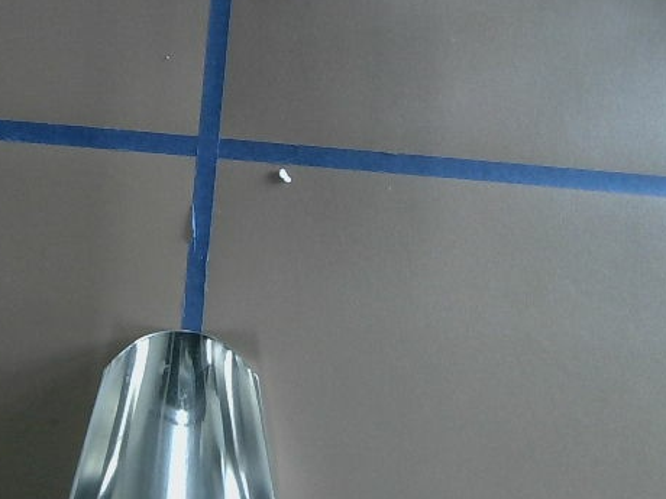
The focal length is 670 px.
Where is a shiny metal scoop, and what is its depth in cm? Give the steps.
Location: (173, 475)
Opposite edges: (86, 439), (264, 439)
Span in pixels = 264 - 86 = 178 px
Physical span ≈ 8.1 cm
Distance = focal length * physical span / span in pixels = 670 * 8.1 / 178 = 30.5 cm
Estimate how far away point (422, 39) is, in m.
0.33
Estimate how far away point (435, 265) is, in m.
0.33
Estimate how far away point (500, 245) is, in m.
0.33
